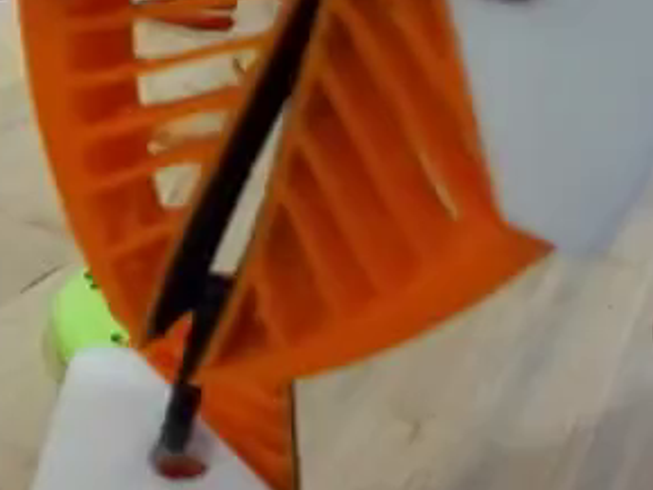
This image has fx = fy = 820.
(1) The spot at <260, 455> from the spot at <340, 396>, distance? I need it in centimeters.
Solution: About 24.6 centimeters
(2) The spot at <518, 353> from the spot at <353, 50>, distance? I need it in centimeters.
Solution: About 34.0 centimeters
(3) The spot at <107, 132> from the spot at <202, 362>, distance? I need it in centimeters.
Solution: About 4.3 centimeters
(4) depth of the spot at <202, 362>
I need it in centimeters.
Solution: About 14.5 centimeters
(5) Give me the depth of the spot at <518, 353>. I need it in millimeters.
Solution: About 434 millimeters
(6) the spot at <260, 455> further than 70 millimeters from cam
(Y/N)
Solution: Y
